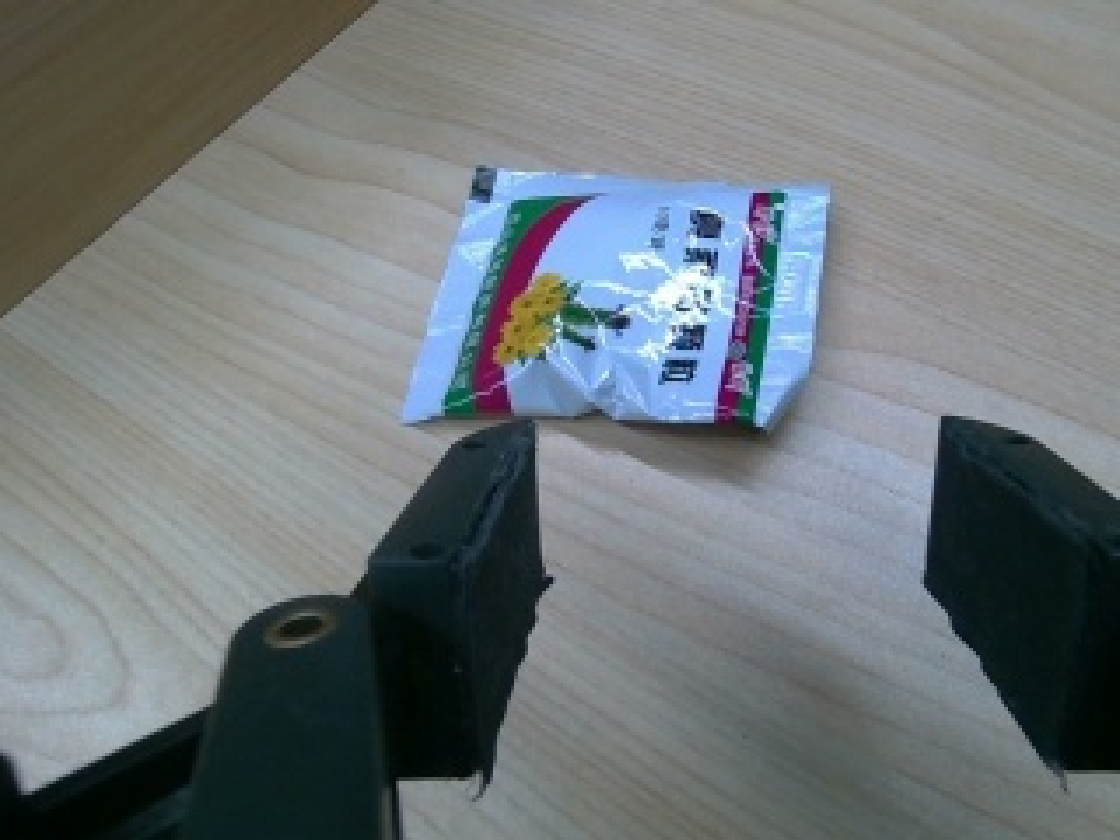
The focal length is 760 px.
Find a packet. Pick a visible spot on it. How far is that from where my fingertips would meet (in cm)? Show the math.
Where the fingertips would meet: at (730, 464), depth: about 11.2 cm
Packet: at (628, 299), depth: about 15.4 cm
Ahead = object depth - fingertip depth = 15.4 - 11.2 = 4.2 cm
Right of the fingertips: about -1.7 cm
Down from the fingertips: about -3.1 cm
Distance = sqrt(ahead^2 + right^2 + down^2) = sqrt(4.2^2 + (-1.7)^2 + (-3.1)^2) = 5.5 cm
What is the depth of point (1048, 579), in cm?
7.3
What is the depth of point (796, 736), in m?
0.125
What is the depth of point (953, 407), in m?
0.153
